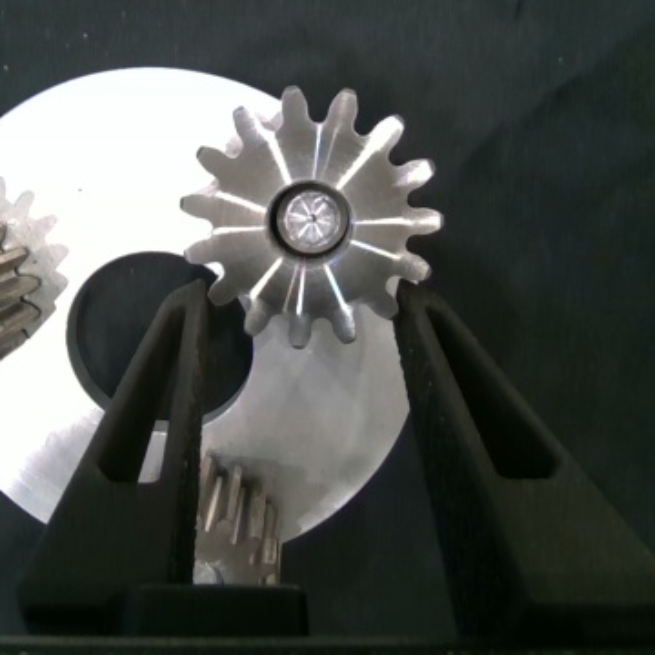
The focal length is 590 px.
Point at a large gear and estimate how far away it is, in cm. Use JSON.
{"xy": [315, 221], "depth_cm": 10.5}
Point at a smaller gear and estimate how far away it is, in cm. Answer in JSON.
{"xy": [239, 543], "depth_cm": 14.8}
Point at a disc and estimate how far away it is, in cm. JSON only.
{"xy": [93, 146], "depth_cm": 14.6}
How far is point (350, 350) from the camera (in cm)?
15.3
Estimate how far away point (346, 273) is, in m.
0.11
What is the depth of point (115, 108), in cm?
14.3
